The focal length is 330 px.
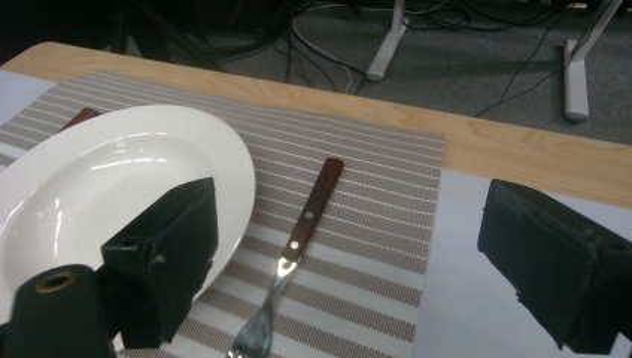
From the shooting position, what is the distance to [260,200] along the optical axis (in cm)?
27.0

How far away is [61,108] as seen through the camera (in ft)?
1.184

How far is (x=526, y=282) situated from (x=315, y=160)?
229 mm

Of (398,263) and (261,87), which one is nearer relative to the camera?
(398,263)

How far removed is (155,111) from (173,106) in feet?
0.056

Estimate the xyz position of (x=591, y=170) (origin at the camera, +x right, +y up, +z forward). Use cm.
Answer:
(25.1, 0.7, 29.3)

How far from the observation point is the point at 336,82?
4.485 feet

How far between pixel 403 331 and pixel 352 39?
1.574m

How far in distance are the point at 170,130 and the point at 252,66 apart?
129.3 cm

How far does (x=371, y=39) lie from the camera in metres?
1.559

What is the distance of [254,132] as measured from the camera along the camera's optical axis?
324 millimetres

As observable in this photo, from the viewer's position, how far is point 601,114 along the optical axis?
117.2 centimetres

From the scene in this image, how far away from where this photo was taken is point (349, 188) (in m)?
0.273

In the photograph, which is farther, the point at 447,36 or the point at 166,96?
the point at 447,36

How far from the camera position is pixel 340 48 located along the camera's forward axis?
5.015 feet

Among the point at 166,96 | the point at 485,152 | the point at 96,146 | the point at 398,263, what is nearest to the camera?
the point at 398,263

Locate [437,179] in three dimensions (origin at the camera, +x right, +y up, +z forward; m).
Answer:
(0.103, -0.001, 0.273)
